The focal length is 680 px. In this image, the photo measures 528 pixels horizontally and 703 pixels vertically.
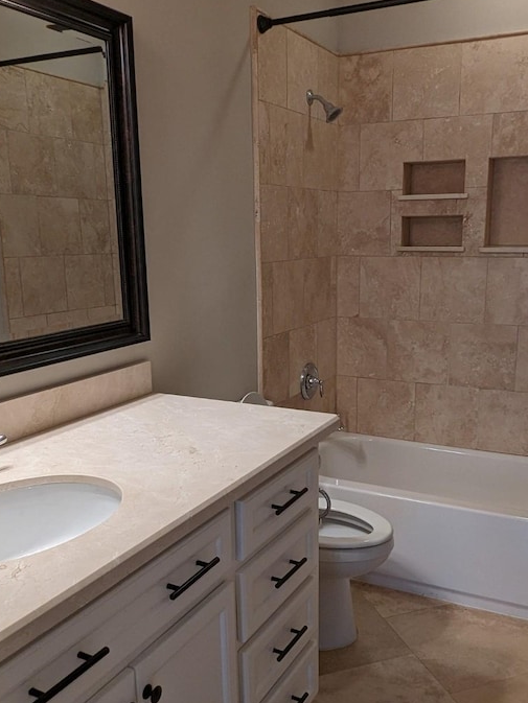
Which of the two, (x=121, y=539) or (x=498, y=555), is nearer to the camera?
(x=121, y=539)

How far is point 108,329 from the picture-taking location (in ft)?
6.34

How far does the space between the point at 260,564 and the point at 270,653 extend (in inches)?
10.5

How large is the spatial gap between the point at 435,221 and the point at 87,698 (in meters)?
2.75

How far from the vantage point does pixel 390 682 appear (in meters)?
2.11

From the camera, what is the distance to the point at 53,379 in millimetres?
1758

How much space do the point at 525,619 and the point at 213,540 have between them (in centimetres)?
167

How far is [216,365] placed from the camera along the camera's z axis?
97.0 inches

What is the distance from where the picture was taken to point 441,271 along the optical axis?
10.5 feet

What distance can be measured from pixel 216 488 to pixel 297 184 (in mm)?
1937

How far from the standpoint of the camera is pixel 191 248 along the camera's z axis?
2.26m

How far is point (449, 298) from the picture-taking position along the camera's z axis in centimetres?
321

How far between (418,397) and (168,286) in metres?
1.68

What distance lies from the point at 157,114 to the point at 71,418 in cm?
94

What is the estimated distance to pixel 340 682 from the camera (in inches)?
83.3

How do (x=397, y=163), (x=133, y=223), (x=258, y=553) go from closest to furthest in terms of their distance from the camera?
(x=258, y=553) → (x=133, y=223) → (x=397, y=163)

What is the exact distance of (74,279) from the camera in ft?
5.96

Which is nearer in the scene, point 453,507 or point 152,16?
point 152,16

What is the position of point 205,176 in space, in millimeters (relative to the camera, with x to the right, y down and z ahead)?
(-197, -593, 2311)

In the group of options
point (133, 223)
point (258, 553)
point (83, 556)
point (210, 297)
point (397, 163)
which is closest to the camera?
point (83, 556)

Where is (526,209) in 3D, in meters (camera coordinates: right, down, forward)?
(1.20, -0.65, 3.07)

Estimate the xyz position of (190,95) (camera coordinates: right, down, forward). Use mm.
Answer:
(-235, -823, 2209)

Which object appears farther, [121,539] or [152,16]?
[152,16]
